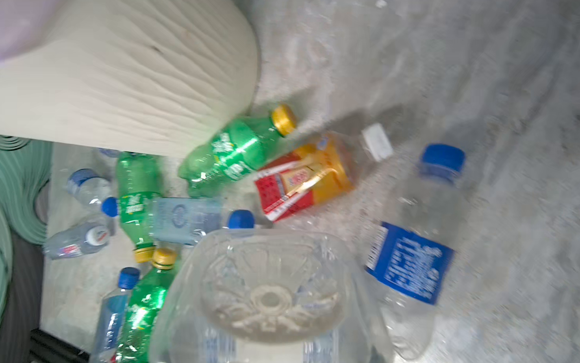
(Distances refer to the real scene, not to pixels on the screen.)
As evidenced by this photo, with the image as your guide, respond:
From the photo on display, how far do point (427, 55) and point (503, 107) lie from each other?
3.03 inches

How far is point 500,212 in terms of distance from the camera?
232 mm

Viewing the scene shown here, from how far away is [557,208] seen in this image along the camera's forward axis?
0.714ft

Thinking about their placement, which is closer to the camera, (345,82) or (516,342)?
(516,342)

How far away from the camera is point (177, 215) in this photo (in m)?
0.321

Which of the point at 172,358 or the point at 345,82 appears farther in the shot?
the point at 345,82

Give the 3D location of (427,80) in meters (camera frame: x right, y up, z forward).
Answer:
(0.127, 0.089, 0.265)

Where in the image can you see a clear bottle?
[267, 299]

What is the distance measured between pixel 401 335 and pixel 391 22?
11.27 inches

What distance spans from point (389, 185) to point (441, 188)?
4.3 cm

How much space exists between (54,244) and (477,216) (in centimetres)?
67.9

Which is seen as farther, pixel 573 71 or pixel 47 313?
pixel 47 313

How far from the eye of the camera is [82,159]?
558mm

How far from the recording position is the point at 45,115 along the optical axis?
19.0 cm

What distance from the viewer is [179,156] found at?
0.358 meters

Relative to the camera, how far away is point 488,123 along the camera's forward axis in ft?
0.793

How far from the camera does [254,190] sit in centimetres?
34.1

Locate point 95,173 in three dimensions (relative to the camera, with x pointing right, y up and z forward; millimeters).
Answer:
(-379, 14, 484)
